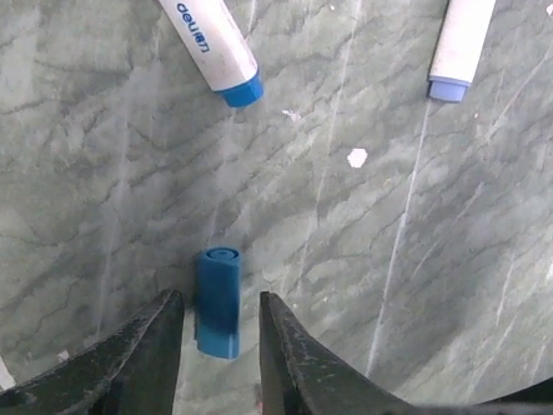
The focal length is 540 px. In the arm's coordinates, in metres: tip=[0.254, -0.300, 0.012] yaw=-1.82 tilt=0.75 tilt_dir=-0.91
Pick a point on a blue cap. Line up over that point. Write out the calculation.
Blue cap: at (220, 260)
Going straight down, the gripper lands at: (214, 300)
Gap right in the picture ≈ 0.002 m
Gap up in the picture ≈ 0.012 m
Picture right, in the arm's axes = (cos(yaw), sin(yaw)) = (cos(-1.82), sin(-1.82)) = (-0.247, -0.969)
Picture up, in the arm's axes = (-sin(yaw), cos(yaw)) = (0.969, -0.247)
Move = gap right × picture right + gap up × picture up = 0.002 × (-0.247, -0.969) + 0.012 × (0.969, -0.247) = (0.011, -0.005) m
New position = tip + move = (0.254, -0.300) + (0.011, -0.005) = (0.265, -0.305) m
Length of the move = √(0.011² + (-0.005)²) = 0.012 m
Lined up to begin with (within 0.02 m)? 0.012 < 0.02, so yes
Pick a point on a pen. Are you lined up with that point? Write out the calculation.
Pen: at (206, 14)
Going straight down, the gripper lands at: (214, 300)
Gap right in the picture ≈ -0.005 m
Gap up in the picture ≈ 0.074 m
Picture right, in the arm's axes = (cos(yaw), sin(yaw)) = (cos(-1.82), sin(-1.82)) = (-0.247, -0.969)
Picture up, in the arm's axes = (-sin(yaw), cos(yaw)) = (0.969, -0.247)
Move = gap right × picture right + gap up × picture up = -0.005 × (-0.247, -0.969) + 0.074 × (0.969, -0.247) = (0.073, -0.013) m
New position = tip + move = (0.254, -0.300) + (0.073, -0.013) = (0.327, -0.313) m
Length of the move = √(0.073² + (-0.013)²) = 0.074 m
Lined up (within 0.02 m)? 0.074 ≥ 0.02, so no
